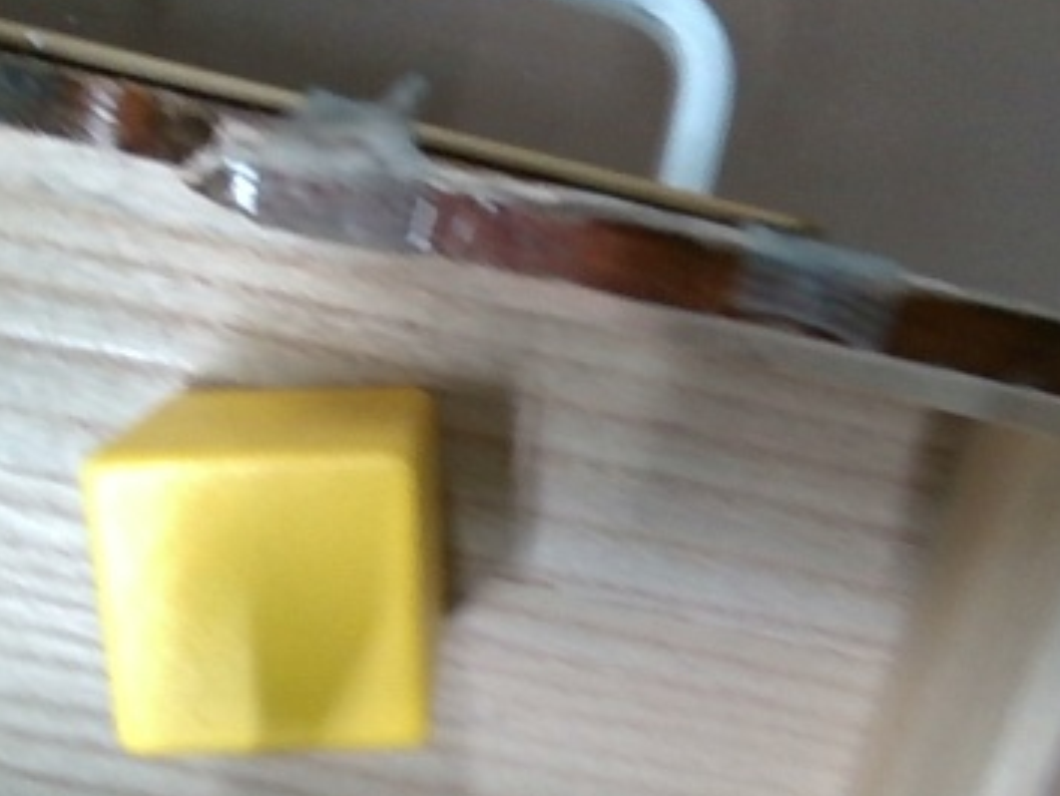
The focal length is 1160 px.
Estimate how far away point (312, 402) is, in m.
0.201
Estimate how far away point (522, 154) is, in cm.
17.5
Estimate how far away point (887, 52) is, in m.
0.307
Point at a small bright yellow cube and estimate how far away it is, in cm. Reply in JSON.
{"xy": [265, 525], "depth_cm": 16.9}
